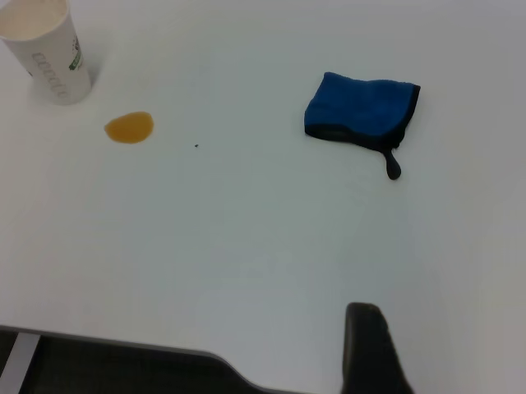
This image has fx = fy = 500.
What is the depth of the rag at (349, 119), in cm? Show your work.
Real size: about 11.8 cm
Endpoints: (306, 110), (404, 132)
Size in the image = sqrt((404 - 306)^2 + (132 - 110)^2) = 100 px
Depth = focal length * real size / size in the image = 500 * 11.8 / 100 = 59.0 cm
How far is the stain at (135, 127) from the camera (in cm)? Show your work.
Real size: about 5.7 cm
Endpoints: (109, 137), (153, 121)
Size in the image = sqrt((153 - 109)^2 + (137 - 121)^2) = 47 px
Depth = focal length * real size / size in the image = 500 * 5.7 / 47 = 60.6 cm
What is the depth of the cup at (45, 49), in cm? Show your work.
Real size: about 7.0 cm
Endpoints: (16, 58), (78, 41)
Size in the image = sqrt((78 - 16)^2 + (58 - 41)^2) = 64 px
Depth = focal length * real size / size in the image = 500 * 7.0 / 64 = 54.7 cm
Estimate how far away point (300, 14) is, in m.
0.72
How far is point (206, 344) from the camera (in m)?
0.47
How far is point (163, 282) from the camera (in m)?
0.51
